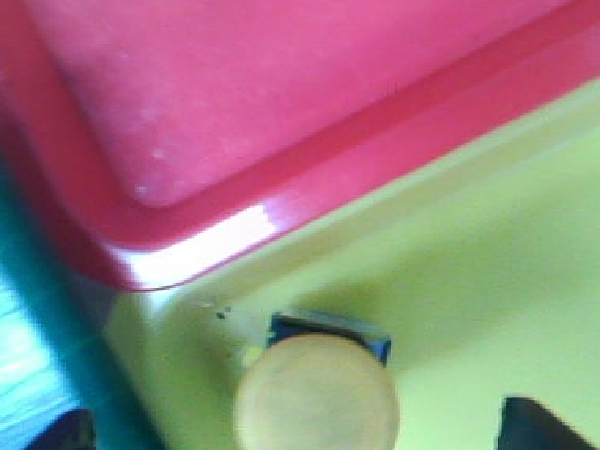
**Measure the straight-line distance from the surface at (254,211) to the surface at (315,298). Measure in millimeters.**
45 millimeters

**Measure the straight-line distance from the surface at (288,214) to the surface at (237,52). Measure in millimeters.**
62 millimeters

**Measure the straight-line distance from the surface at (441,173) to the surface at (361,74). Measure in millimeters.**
43 millimeters

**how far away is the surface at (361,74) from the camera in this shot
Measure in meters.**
0.246 meters

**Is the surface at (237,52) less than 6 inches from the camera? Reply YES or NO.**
NO

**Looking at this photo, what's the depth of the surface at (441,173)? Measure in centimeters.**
22.9 centimeters

